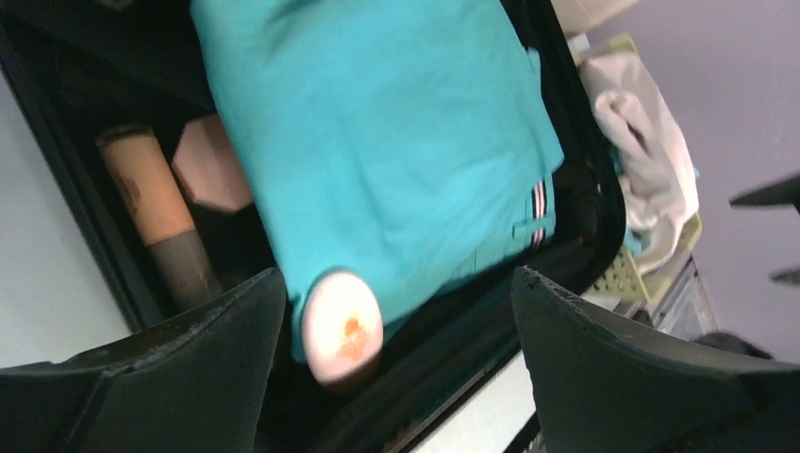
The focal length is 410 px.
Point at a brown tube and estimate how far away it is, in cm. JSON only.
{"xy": [137, 165], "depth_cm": 24.2}
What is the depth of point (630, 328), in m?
0.088
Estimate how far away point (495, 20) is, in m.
0.356
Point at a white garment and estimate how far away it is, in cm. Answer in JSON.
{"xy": [634, 118], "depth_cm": 37.4}
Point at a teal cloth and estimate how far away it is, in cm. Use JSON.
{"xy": [375, 93], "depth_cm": 29.8}
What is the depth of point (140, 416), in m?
0.067
